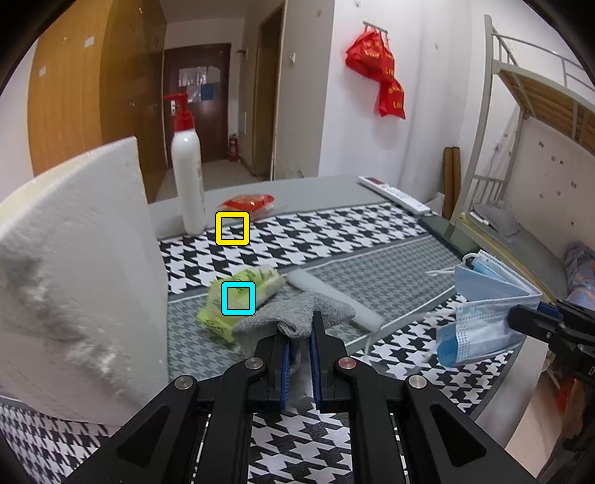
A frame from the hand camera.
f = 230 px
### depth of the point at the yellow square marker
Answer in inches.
12.9

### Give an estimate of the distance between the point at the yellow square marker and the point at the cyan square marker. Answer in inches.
7.0

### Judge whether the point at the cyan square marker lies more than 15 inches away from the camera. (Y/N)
N.

